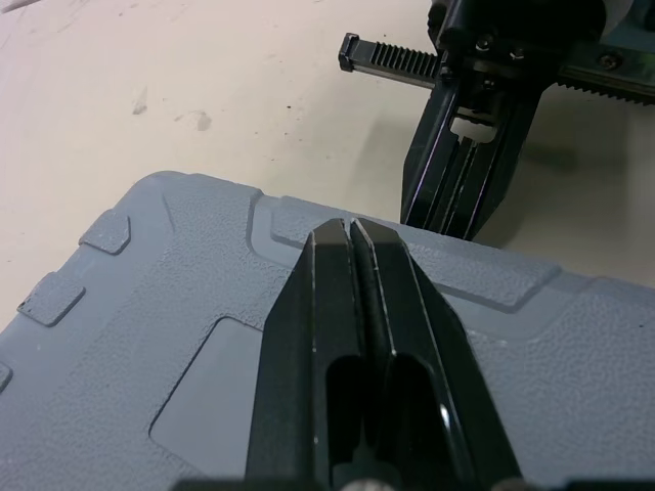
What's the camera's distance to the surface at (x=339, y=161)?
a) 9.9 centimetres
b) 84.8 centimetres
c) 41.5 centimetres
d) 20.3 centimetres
d) 20.3 centimetres
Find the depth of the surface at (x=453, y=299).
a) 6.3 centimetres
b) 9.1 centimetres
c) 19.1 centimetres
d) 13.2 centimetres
b) 9.1 centimetres
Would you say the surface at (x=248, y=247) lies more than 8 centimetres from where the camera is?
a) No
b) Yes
b) Yes
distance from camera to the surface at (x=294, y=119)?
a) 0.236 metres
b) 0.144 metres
a) 0.236 metres
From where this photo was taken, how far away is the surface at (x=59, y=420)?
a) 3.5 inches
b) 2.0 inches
a) 3.5 inches
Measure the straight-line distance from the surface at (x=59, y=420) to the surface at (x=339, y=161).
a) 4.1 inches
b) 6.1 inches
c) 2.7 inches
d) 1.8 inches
b) 6.1 inches
